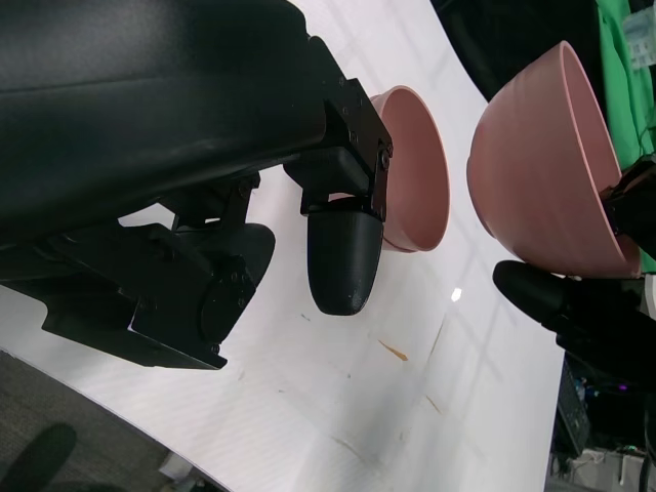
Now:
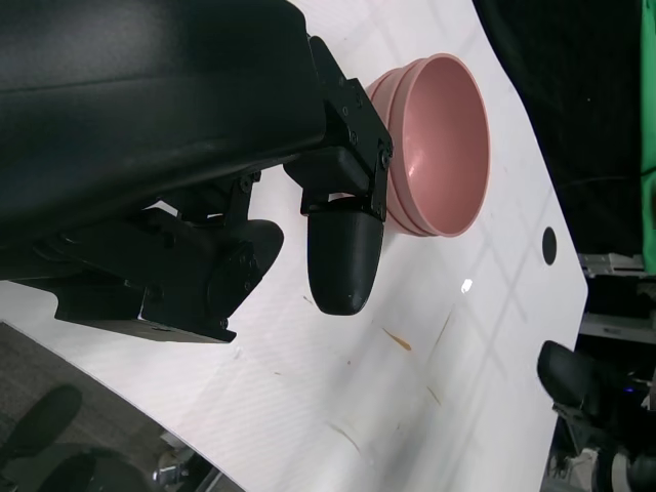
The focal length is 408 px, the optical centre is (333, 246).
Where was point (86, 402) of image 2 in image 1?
[81, 439]
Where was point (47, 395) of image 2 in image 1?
[40, 434]
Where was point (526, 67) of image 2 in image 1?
[497, 82]
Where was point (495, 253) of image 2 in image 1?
[482, 261]
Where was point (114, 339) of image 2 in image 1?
[122, 367]
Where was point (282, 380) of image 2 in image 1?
[286, 398]
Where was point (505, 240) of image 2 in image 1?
[491, 248]
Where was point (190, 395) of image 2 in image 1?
[198, 417]
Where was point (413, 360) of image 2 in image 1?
[411, 370]
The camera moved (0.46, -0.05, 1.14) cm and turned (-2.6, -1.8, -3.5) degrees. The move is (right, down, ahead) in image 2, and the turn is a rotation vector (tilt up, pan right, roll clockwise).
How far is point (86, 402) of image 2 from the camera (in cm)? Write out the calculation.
Match in image 1: (81, 439)
Lens distortion: small
Without the rotation = (81, 439) rotated by (2.6, 1.8, 3.5) degrees = (93, 399)
Parallax in x = 93 - 86 = 7 px, too small to triangulate
Depth by eye: about 73.5 cm
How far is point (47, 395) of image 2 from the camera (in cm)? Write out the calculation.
Match in image 1: (40, 434)
Lens distortion: small
Without the rotation = (40, 434) rotated by (2.6, 1.8, 3.5) degrees = (54, 391)
Parallax in x = 54 - 47 = 7 px, too small to triangulate
Depth by eye: about 69.5 cm
